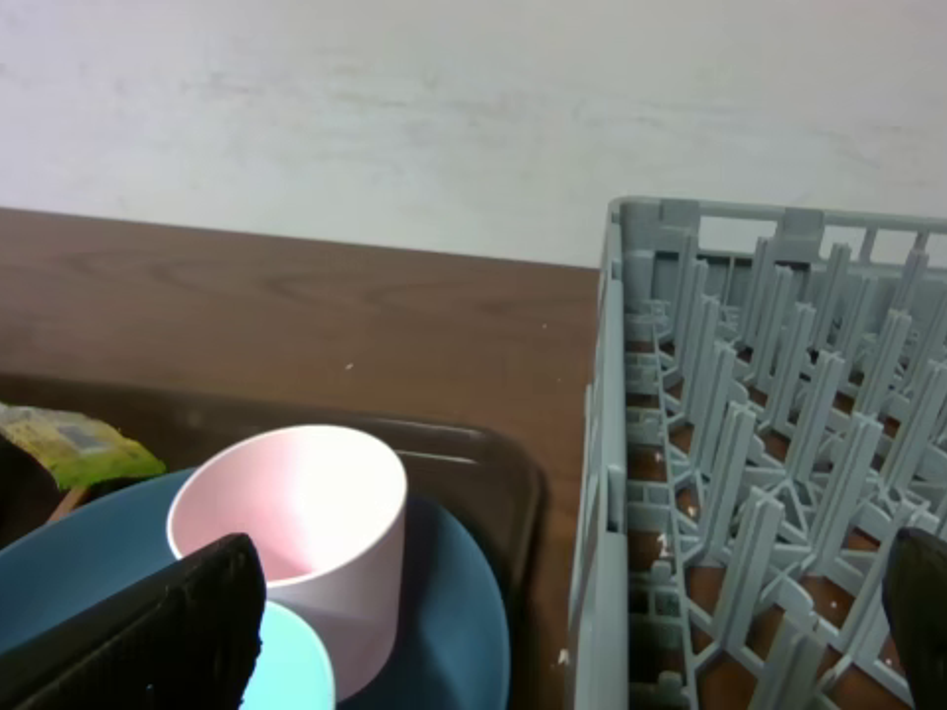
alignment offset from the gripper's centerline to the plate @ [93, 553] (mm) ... 184 left, 105 down
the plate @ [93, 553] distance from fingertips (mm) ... 244
